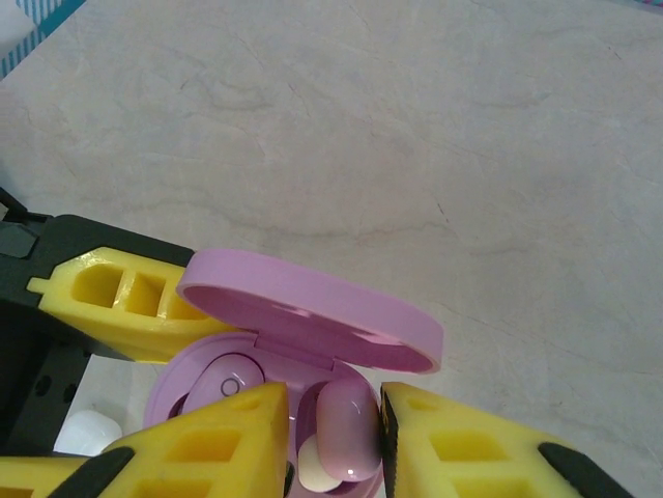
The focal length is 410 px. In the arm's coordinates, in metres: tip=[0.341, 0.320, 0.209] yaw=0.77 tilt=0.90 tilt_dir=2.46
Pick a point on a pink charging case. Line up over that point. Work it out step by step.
Pink charging case: at (295, 336)
Where the gripper would land: (333, 404)
Offset right in the image ≈ -0.010 m
Offset up in the image ≈ 0.017 m
Image right, in the arm's axes = (cos(yaw), sin(yaw)) = (cos(0.77), sin(0.77)) = (0.718, 0.696)
Image up, in the arm's axes = (-sin(yaw), cos(yaw)) = (-0.696, 0.718)
Move = offset right · image right + offset up · image up = -0.010 · (0.718, 0.696) + 0.017 · (-0.696, 0.718) = (-0.019, 0.005) m
Goal = tip + move = (0.341, 0.320) + (-0.019, 0.005) = (0.322, 0.325) m
Distance to move = √((-0.019)² + 0.005²) = 0.01965 m
Lined up already (within 0.02 m)? 0.01965 < 0.02, so yes
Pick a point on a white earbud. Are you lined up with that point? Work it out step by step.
White earbud: at (314, 477)
Where the gripper would land: (333, 404)
Offset right in the image ≈ -0.005 m
Offset up in the image ≈ -0.015 m
Image right, in the arm's axes = (cos(yaw), sin(yaw)) = (cos(0.77), sin(0.77)) = (0.718, 0.696)
Image up, in the arm's axes = (-sin(yaw), cos(yaw)) = (-0.696, 0.718)
Move = offset right · image right + offset up · image up = -0.005 · (0.718, 0.696) + (-0.015) · (-0.696, 0.718) = (0.007, -0.014) m
Goal = tip + move = (0.341, 0.320) + (0.007, -0.014) = (0.348, 0.306) m
Distance to move = √(0.007² + (-0.014)²) = 0.016 m
Lined up (within 0.02 m)? 0.016 < 0.02, so yes
